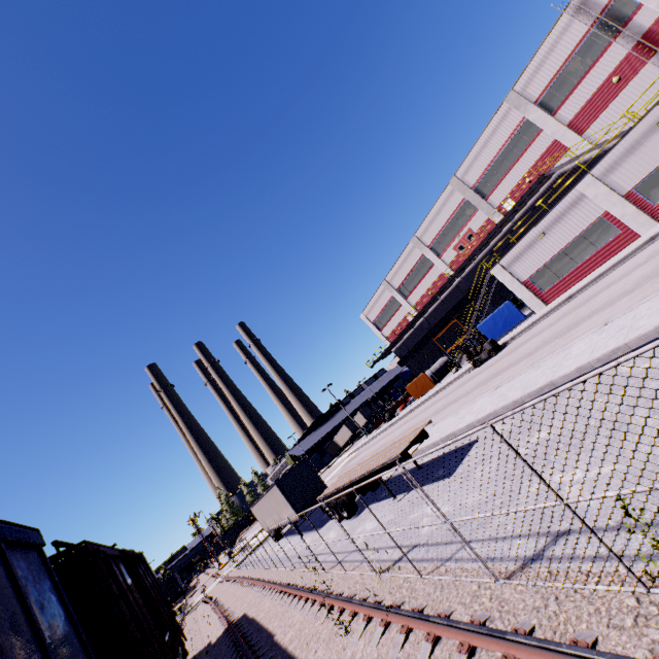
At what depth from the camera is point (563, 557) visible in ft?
14.5

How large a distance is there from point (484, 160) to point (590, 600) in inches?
1424

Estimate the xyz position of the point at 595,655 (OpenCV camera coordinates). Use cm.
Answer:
(227, 278, 281)

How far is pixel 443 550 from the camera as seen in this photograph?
6.85 m

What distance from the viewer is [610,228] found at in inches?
839

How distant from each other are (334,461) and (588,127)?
62.3 metres

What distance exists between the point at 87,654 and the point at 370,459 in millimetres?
13085

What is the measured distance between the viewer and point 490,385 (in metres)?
17.6

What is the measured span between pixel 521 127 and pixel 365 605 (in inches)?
1412

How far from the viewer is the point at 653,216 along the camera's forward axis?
19609mm

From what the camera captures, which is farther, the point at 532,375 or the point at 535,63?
the point at 535,63

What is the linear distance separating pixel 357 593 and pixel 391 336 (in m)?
43.6

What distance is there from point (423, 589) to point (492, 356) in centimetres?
2235

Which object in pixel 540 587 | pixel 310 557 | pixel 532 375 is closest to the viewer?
pixel 540 587

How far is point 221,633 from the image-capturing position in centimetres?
1454

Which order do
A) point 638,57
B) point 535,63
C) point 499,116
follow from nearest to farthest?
point 638,57 → point 535,63 → point 499,116

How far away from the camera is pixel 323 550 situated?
47.9ft

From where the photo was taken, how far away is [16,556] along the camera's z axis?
13.7ft

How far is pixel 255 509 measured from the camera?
102ft

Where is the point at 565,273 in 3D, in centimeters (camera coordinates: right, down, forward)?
(1727, -410, 2408)

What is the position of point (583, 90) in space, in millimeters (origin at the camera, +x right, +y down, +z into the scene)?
(19342, -18244, 25109)

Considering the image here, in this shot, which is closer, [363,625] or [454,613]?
[454,613]

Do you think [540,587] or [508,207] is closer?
[540,587]
